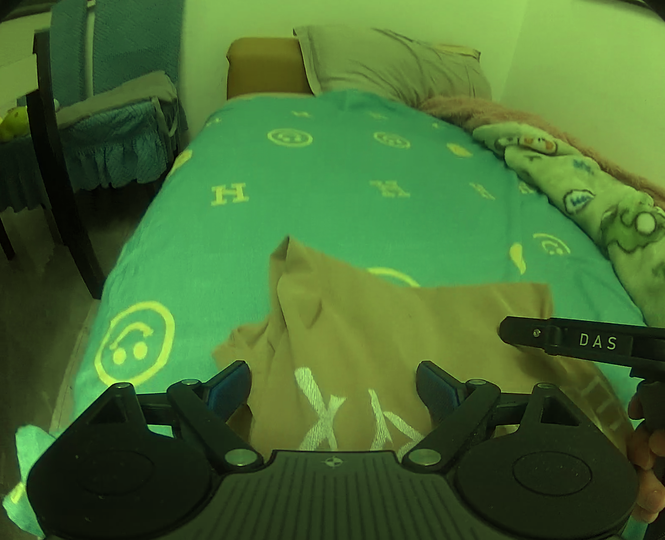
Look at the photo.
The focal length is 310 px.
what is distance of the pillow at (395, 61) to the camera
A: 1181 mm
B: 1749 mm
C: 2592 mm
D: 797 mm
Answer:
D
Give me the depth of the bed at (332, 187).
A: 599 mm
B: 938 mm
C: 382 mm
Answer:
C
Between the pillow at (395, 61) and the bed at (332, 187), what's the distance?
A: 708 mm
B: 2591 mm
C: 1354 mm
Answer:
A
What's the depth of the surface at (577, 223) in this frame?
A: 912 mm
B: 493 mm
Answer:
B
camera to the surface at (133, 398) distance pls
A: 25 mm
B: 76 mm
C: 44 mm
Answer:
B
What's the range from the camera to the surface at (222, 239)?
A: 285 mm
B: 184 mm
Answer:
A
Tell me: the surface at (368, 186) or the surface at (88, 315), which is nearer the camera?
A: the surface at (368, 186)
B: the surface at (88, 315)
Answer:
A
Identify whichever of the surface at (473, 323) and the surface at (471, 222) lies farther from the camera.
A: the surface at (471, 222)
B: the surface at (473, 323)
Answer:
A
